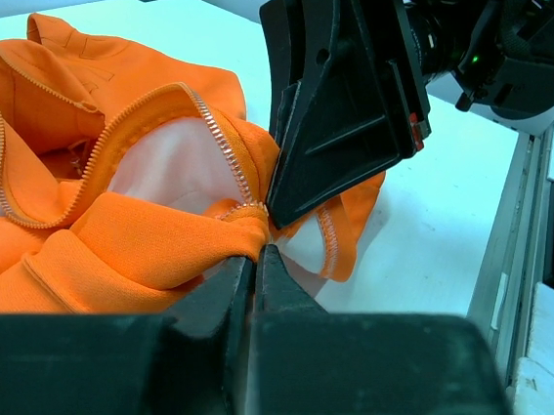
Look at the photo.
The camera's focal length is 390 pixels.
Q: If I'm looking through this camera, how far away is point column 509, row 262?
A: roughly 15.2 inches
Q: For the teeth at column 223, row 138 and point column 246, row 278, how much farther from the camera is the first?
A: roughly 1.6 inches
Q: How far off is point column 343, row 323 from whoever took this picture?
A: roughly 1.4 inches
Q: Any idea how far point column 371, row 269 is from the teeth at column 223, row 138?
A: roughly 8.7 inches
